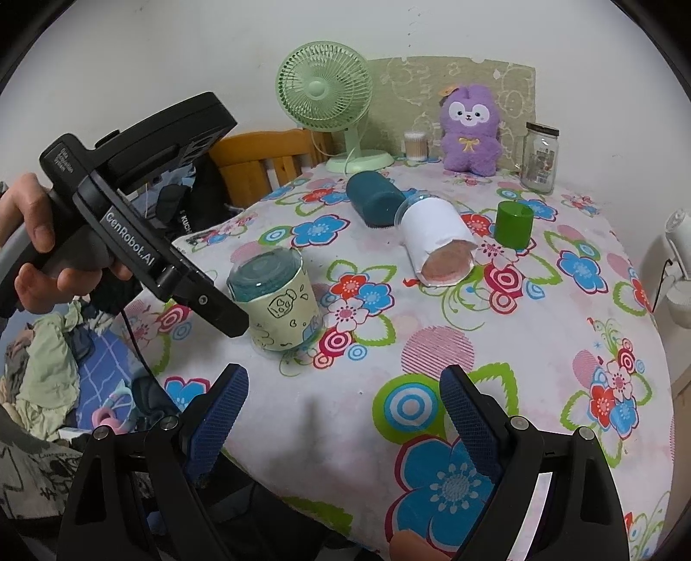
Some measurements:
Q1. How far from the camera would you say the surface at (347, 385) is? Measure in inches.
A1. 7.5

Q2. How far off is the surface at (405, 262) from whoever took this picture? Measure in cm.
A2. 28.9

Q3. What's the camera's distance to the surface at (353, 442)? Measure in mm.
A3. 156

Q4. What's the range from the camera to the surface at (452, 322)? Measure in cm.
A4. 21.6

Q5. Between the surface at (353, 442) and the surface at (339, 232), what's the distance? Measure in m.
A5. 0.277

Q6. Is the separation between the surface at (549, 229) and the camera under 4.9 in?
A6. no

